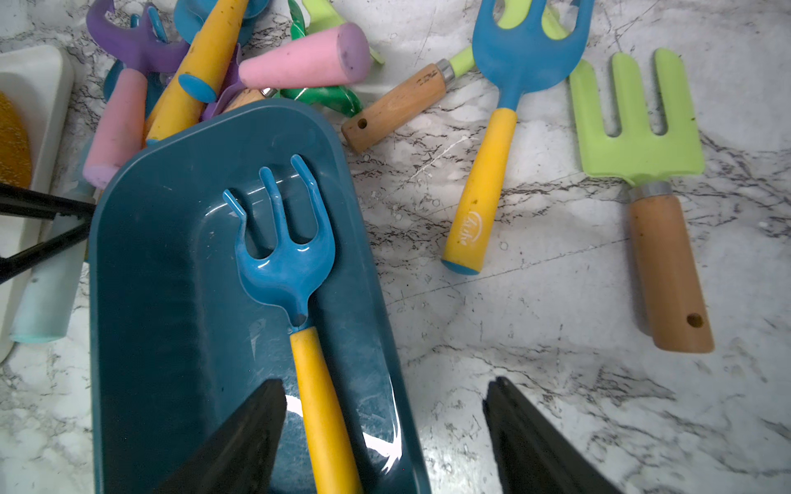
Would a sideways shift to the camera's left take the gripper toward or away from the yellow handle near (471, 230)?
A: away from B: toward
A

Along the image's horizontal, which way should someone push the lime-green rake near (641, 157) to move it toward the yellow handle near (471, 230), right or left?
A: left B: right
A

